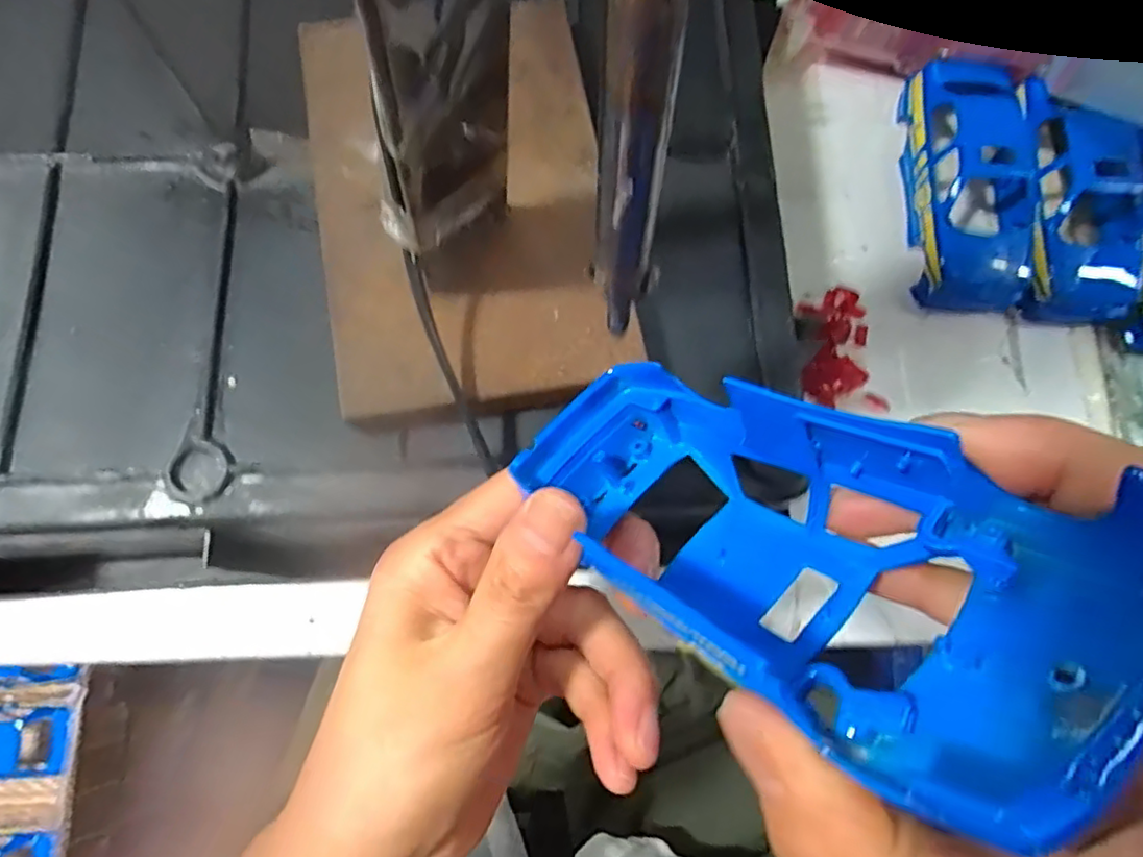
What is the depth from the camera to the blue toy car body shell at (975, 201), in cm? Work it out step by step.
Edge pixels: (963, 58), (975, 312)
Real span across the line of sight: about 12.8 cm
Apparent span = sqrt((975 - 963)^2 + (312 - 58)^2) = 254 px
Focal length: about 650 px
Depth = focal length * real span / apparent span = 650 * 12.8 / 254 = 32.8 cm
